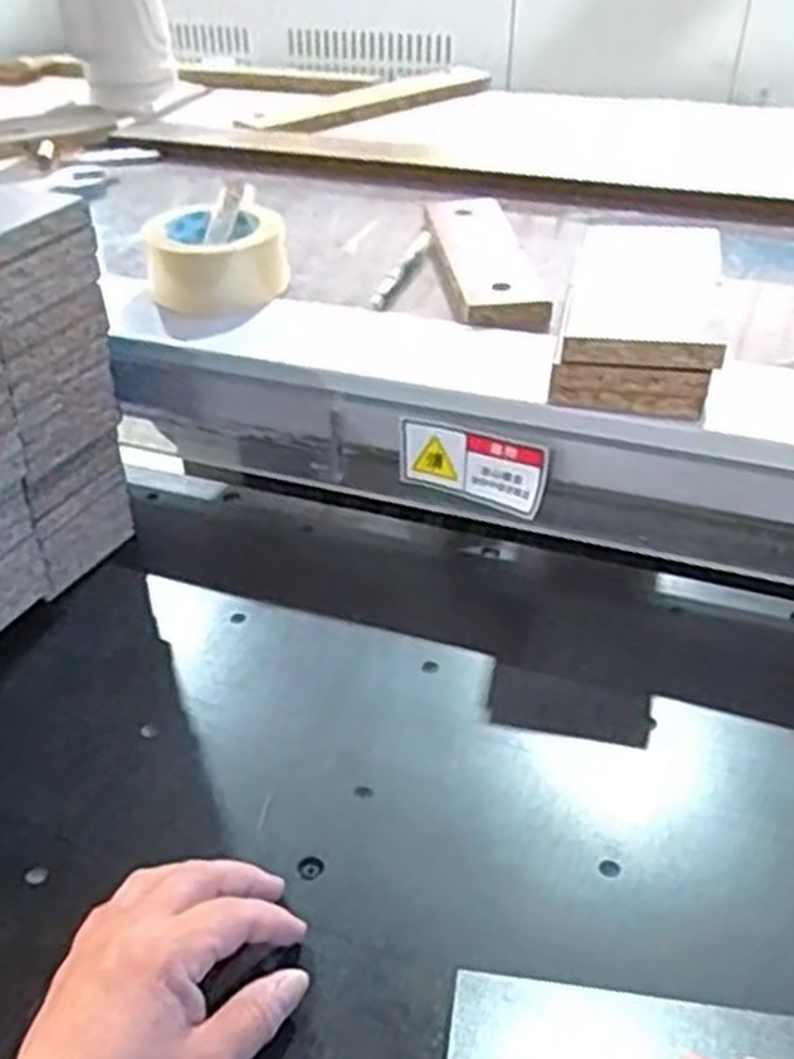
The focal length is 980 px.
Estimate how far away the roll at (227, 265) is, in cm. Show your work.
Edges: (145, 260), (288, 260)
Physical size ≈ 11.1 cm
Size in the image = 288 - 145 = 143 px
Distance = focal length · physical size / size in the image = 980 · 11.1 / 143 = 76.1 cm
